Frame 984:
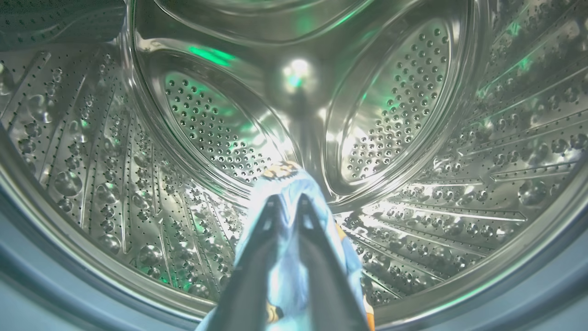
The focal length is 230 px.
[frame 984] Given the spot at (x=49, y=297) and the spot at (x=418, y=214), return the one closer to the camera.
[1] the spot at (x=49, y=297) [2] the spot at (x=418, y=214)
[1]

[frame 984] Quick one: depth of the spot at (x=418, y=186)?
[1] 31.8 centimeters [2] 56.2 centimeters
[1]

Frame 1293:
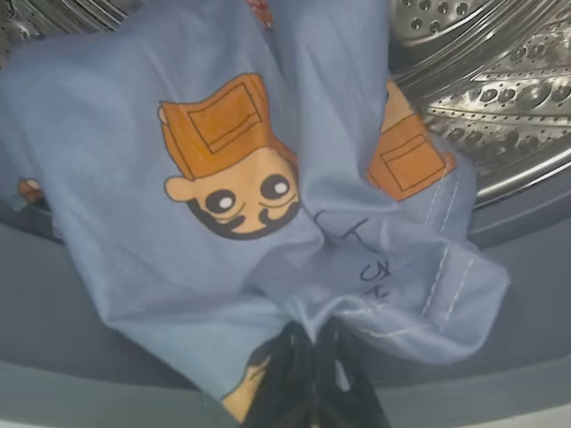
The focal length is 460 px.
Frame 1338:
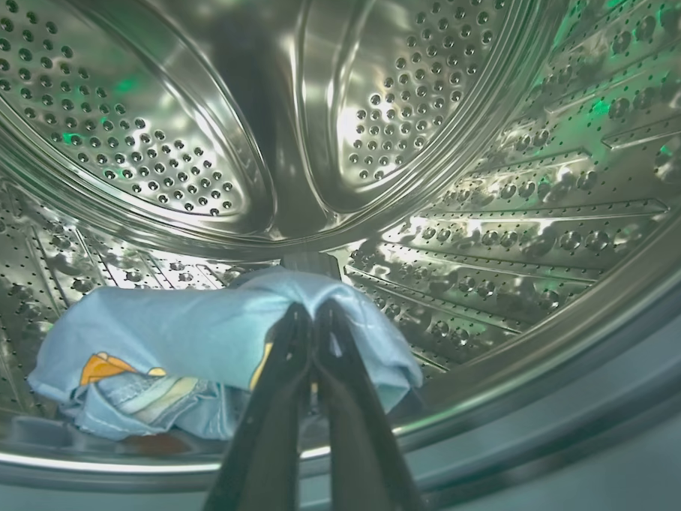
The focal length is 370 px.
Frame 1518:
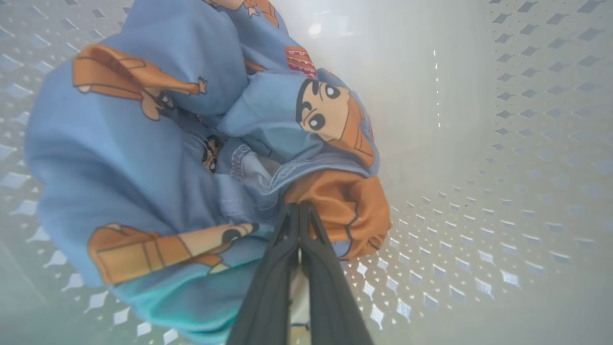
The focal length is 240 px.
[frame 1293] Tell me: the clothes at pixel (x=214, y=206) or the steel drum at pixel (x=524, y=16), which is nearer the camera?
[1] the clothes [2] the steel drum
[1]

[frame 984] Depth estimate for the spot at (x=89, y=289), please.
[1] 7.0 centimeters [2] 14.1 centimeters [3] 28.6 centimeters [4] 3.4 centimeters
[2]

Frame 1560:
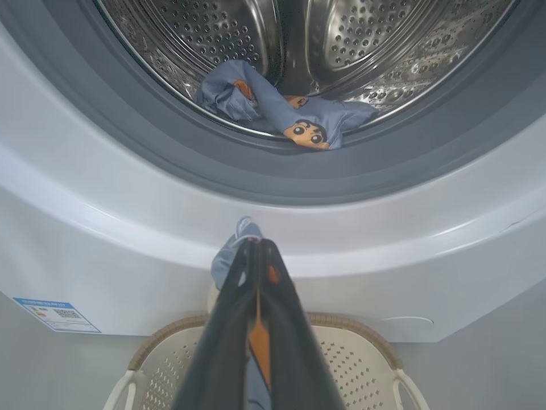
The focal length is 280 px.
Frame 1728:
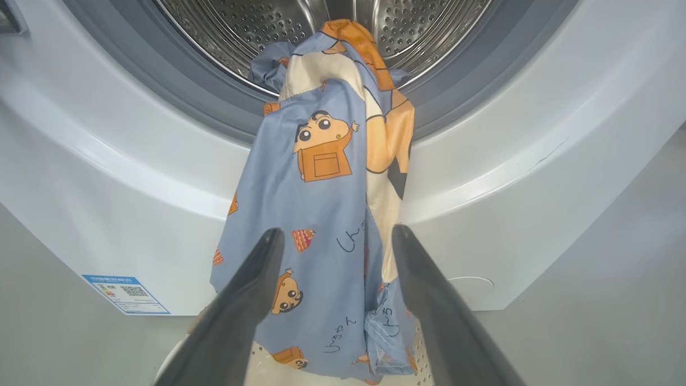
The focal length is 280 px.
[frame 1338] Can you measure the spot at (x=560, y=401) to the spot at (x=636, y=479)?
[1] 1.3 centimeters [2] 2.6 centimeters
[2]

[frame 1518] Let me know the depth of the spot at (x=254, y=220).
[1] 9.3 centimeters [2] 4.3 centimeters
[1]

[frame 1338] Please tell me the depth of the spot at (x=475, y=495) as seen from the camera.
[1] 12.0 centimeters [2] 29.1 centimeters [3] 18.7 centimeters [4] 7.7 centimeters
[1]

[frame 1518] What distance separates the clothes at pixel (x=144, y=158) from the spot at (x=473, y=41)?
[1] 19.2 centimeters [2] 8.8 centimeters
[1]

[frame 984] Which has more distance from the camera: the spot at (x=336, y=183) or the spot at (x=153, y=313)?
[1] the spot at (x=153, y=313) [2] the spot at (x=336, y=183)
[2]

